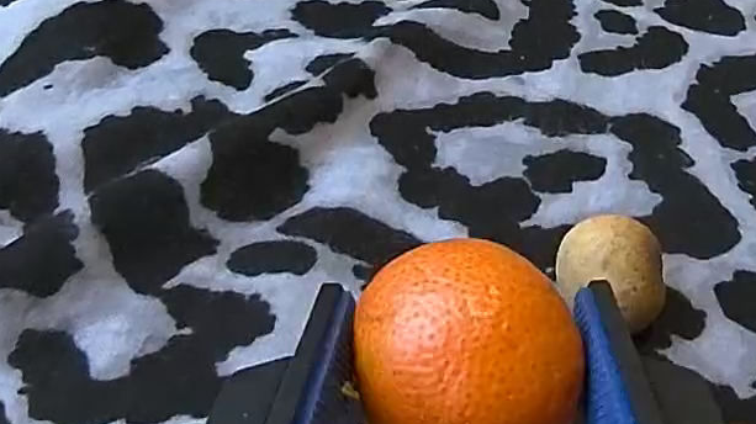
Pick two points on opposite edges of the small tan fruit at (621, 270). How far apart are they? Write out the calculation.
True span ≈ 2.6 cm
Edge pixels: (562, 241), (665, 292)
Span in the image = √((665 - 562)² + (292 - 241)²) = 115 px
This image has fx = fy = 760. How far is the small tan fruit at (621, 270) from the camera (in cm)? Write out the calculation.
Depth = focal length × true span / span in the image = 760 × 2.6 / 115 = 17.2 cm
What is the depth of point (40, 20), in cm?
21.6
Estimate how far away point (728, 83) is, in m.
0.25
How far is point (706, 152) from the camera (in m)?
0.22
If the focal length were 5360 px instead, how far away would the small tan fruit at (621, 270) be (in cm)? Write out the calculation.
Depth = focal length × true span / span in the image = 5360 × 2.6 / 115 = 121.2 cm
